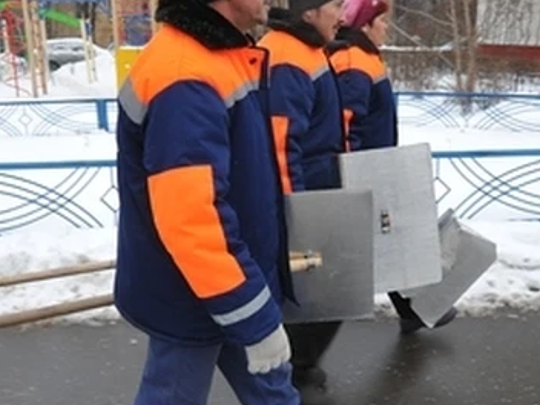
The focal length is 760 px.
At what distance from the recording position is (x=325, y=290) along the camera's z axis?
2.68 m

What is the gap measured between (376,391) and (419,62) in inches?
593

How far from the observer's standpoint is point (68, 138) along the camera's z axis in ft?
40.1

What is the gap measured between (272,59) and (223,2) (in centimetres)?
79

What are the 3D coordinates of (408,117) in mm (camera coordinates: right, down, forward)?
(2423, -1473, 13268)

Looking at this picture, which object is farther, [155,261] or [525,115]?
[525,115]

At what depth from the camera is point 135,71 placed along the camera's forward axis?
2054 millimetres

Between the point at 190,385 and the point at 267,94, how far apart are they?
1044mm

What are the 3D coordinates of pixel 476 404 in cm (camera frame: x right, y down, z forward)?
(92, 90, 334)

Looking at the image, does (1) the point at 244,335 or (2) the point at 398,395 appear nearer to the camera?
(1) the point at 244,335

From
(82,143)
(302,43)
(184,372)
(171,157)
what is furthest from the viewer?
(82,143)

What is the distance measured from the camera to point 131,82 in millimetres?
2056

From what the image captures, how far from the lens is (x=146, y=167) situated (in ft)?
6.66

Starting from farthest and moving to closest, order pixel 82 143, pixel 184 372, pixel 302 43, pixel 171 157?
1. pixel 82 143
2. pixel 302 43
3. pixel 184 372
4. pixel 171 157

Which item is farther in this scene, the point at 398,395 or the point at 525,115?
the point at 525,115

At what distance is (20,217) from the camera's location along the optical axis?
6.21m

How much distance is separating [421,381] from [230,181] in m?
1.88

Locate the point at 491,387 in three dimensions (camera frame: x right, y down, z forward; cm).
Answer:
(102, 86, 348)

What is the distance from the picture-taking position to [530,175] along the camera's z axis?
708 centimetres

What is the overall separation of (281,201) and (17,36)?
2696 centimetres

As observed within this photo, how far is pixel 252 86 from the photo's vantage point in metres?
2.16

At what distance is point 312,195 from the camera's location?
2630mm

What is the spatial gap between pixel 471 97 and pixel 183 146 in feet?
37.1
